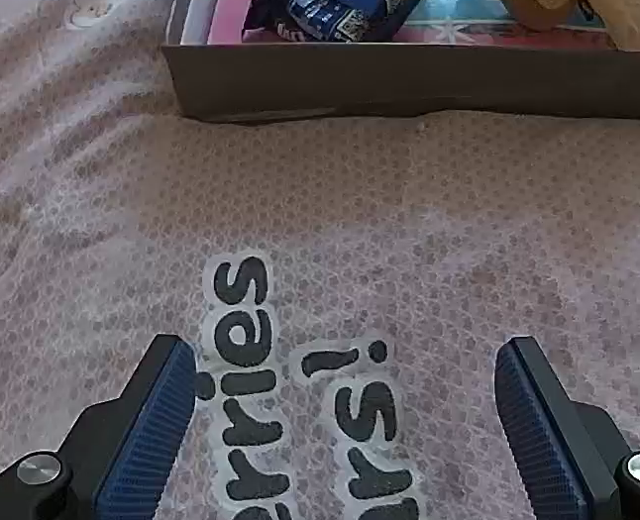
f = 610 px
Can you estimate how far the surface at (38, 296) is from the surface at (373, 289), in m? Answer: 0.102 m
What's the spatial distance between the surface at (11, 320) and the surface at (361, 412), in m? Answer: 0.106 m
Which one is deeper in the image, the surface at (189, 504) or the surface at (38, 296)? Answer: the surface at (38, 296)
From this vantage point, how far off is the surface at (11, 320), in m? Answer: 0.169 m
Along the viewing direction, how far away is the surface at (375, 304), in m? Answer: 0.173 m
